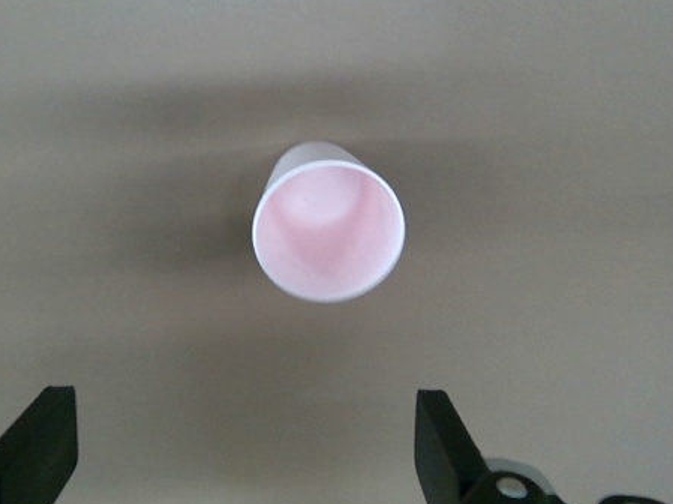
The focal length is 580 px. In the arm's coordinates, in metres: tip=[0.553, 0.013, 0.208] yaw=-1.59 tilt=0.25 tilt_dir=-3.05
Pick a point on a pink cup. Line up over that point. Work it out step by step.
Pink cup: at (329, 218)
Spot straight below the gripper: (255, 208)
Offset right in the picture ≈ 0.045 m
Offset up in the picture ≈ -0.032 m
Picture right, in the arm's axes = (cos(yaw), sin(yaw)) = (cos(-1.59), sin(-1.59)) = (-0.019, -1.000)
Picture up, in the arm's axes = (-sin(yaw), cos(yaw)) = (1.000, -0.019)
Move = offset right × picture right + offset up × picture up = 0.045 × (-0.019, -1.000) + (-0.032) × (1.000, -0.019) = (-0.033, -0.044) m
Goal = tip + move = (0.553, 0.013) + (-0.033, -0.044) = (0.520, -0.031) m
Length of the move = √((-0.033)² + (-0.044)²) = 0.055 m
Already lined up (within 0.02 m)? 0.055 ≥ 0.02, so no
